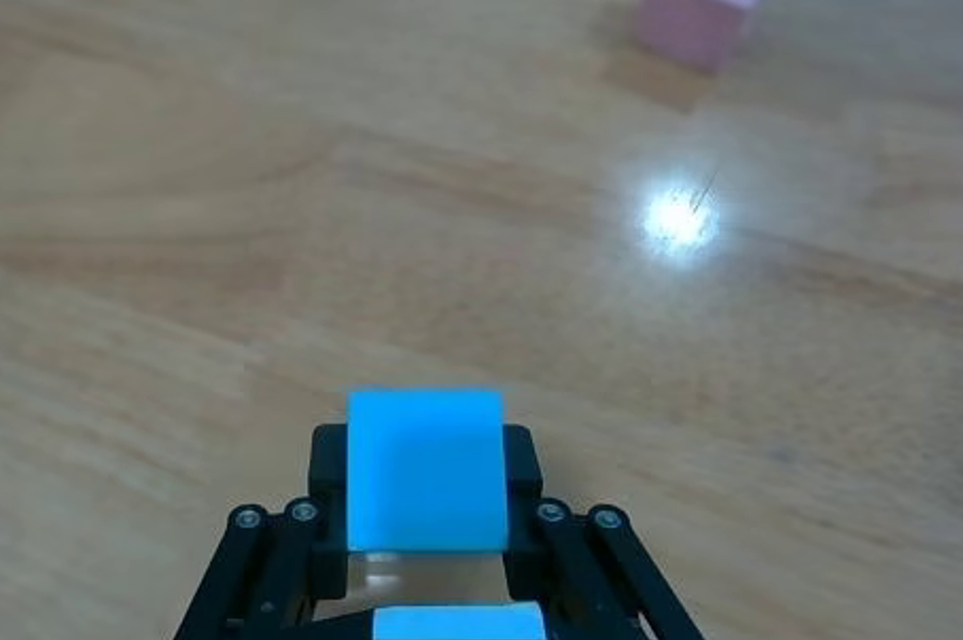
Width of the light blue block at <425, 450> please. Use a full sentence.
A gripper closing on the light blue block at <425, 450> needs an opening of about 2.7 centimeters.

